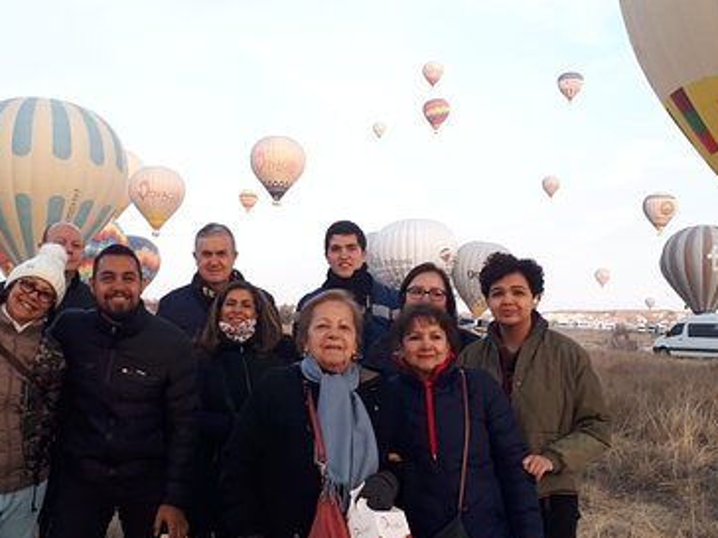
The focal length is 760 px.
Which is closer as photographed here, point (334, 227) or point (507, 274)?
point (507, 274)

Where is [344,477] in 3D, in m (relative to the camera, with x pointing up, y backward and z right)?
(-0.65, -2.34, -0.05)

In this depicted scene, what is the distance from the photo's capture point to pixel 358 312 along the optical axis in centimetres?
260

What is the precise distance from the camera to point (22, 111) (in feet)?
78.0

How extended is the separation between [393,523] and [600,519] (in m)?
3.95

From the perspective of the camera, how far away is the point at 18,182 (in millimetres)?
23026

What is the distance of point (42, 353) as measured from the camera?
2.79m

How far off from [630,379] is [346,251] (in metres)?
11.6

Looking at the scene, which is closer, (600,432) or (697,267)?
(600,432)

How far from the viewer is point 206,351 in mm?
3407

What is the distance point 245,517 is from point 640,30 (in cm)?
1539

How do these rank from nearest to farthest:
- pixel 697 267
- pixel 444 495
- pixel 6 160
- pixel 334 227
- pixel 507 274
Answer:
pixel 444 495 → pixel 507 274 → pixel 334 227 → pixel 6 160 → pixel 697 267

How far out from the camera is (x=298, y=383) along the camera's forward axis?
252 cm

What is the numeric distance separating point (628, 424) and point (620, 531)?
426 cm

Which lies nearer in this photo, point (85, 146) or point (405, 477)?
point (405, 477)

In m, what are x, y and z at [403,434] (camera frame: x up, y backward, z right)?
(-0.56, -2.58, 0.15)

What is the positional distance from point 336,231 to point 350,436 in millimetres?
2027

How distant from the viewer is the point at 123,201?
90.8ft

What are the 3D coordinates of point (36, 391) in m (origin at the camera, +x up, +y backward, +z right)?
(-0.46, -2.78, -1.20)

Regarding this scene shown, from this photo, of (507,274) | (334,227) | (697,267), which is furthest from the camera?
(697,267)

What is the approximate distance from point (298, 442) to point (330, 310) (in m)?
0.44

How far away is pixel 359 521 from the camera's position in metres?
2.23

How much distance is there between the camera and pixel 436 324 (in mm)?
2609
